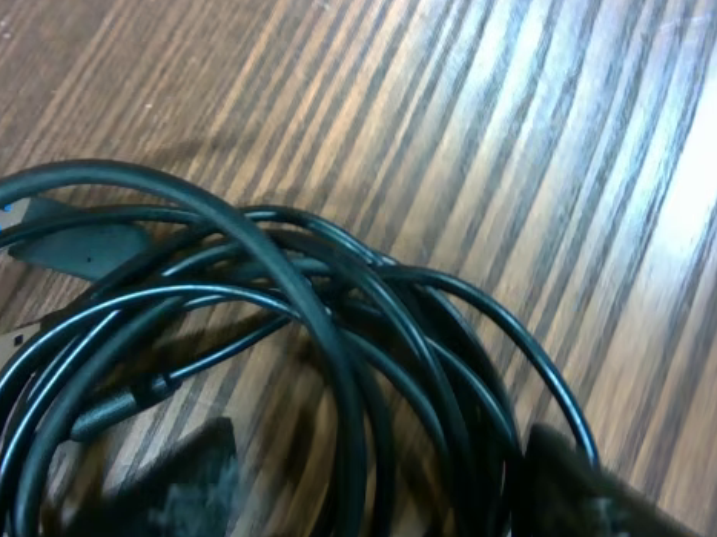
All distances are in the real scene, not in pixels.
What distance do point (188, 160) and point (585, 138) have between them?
96 mm

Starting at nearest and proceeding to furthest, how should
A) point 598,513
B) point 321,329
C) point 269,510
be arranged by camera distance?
point 598,513 → point 321,329 → point 269,510

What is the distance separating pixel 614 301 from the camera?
0.373ft

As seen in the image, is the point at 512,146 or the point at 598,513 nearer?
the point at 598,513

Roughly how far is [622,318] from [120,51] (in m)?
0.135

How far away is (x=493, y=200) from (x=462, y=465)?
0.060 metres

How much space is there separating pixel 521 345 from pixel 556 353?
0.015 meters

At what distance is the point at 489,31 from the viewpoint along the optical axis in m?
0.123

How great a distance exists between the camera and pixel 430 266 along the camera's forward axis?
0.376 feet

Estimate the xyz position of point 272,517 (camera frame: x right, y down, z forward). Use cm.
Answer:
(-1.8, 5.4, 10.7)

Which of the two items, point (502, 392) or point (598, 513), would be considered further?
point (502, 392)

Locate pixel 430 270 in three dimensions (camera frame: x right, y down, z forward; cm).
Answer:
(1.5, 0.0, 10.0)

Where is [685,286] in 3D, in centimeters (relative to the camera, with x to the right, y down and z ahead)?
(7.8, 0.4, 11.4)

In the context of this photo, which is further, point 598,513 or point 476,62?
point 476,62

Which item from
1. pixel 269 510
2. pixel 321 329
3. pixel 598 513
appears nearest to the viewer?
pixel 598 513

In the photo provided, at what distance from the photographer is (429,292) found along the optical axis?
101 mm

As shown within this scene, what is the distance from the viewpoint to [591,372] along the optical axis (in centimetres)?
11.1

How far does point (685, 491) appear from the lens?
107 mm

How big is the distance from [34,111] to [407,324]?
0.329 feet

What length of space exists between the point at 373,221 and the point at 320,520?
0.066 meters

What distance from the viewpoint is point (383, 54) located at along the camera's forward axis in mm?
122

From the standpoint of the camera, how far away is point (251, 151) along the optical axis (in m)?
0.119

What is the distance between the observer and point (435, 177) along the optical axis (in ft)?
0.386
